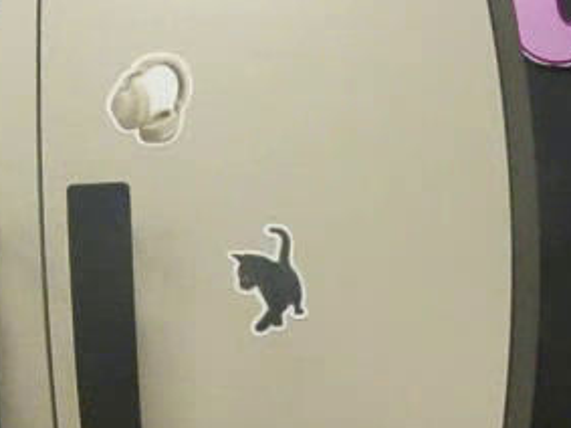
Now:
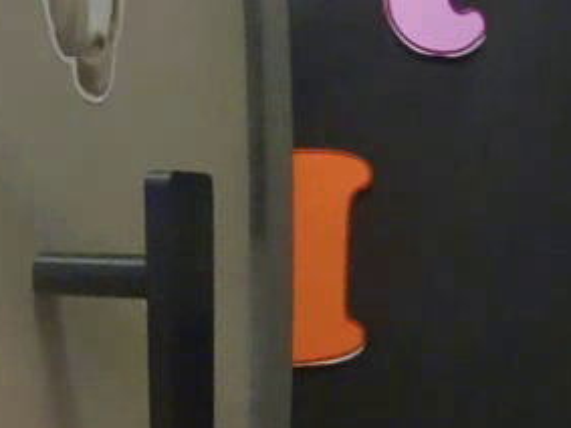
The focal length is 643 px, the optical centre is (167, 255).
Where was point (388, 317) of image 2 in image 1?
hidden
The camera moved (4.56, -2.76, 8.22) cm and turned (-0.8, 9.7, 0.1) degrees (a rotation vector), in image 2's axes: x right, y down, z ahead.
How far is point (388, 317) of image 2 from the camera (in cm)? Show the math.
Match in image 1: hidden, so can't triangulate
Depth ~ 48.3 cm
